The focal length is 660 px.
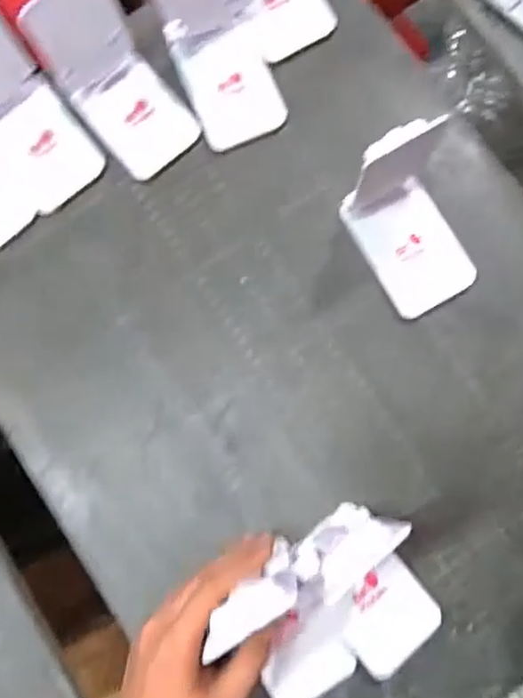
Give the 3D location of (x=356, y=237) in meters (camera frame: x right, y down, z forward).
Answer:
(0.075, -0.088, 0.521)

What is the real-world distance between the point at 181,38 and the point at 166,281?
199 mm

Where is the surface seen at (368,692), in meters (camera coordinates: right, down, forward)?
(0.078, 0.248, 0.472)

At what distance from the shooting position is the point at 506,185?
52.3 centimetres

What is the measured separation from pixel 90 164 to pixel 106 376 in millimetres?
177

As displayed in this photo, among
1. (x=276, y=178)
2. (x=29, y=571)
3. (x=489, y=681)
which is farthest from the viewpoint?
(x=29, y=571)

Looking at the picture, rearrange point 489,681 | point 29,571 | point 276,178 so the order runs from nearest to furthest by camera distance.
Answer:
point 489,681 < point 276,178 < point 29,571

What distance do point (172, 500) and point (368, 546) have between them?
175mm

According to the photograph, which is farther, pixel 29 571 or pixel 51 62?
pixel 29 571

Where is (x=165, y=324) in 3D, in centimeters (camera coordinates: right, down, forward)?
(-7.6, -2.0, 52.4)

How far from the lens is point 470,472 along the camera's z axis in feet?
1.618

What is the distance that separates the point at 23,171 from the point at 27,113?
5.1cm

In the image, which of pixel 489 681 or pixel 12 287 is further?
pixel 12 287

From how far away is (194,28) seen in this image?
531 millimetres

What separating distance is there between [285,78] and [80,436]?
1.107ft

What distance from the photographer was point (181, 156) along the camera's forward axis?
54.3 centimetres

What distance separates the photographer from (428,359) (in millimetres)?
507

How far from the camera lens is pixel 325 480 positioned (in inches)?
19.70

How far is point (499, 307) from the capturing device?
0.509 m

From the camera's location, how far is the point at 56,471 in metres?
0.511

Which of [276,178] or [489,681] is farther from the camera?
[276,178]

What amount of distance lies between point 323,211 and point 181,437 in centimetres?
21.3

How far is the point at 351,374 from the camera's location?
510mm
